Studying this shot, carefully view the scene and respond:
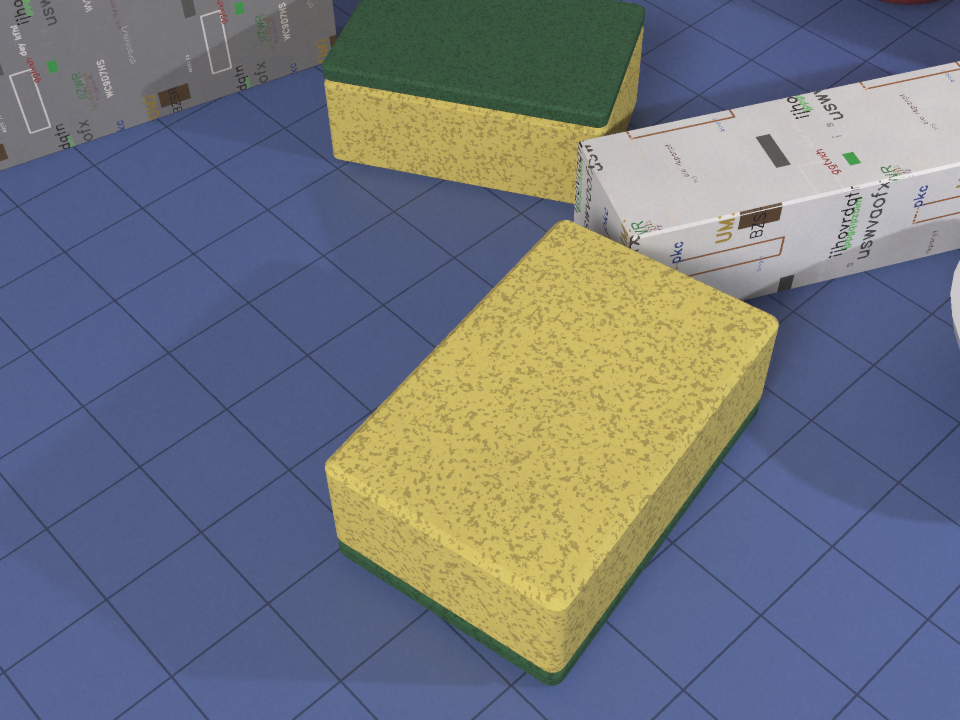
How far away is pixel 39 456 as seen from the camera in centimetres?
35.9

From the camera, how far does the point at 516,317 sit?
337mm

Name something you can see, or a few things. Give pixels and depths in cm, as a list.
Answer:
- sponge (551, 445): 31.0 cm

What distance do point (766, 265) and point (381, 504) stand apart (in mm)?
149

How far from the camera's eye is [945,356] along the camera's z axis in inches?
14.87

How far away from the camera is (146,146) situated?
444mm

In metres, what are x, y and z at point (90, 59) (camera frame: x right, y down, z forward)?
(-0.129, -0.099, 0.424)

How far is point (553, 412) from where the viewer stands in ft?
1.038

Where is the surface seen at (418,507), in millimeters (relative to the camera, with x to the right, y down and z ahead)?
(-14, 34, 299)

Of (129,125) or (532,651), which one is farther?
(129,125)

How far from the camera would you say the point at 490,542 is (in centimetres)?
29.2

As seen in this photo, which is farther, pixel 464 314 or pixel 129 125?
pixel 129 125

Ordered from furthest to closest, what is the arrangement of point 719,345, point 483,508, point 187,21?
point 187,21
point 719,345
point 483,508

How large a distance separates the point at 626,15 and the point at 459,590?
21.1 cm

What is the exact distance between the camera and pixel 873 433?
1.180ft

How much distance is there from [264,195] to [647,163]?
0.131 meters

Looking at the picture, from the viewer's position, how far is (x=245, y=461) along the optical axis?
0.357 meters

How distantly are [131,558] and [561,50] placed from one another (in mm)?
205
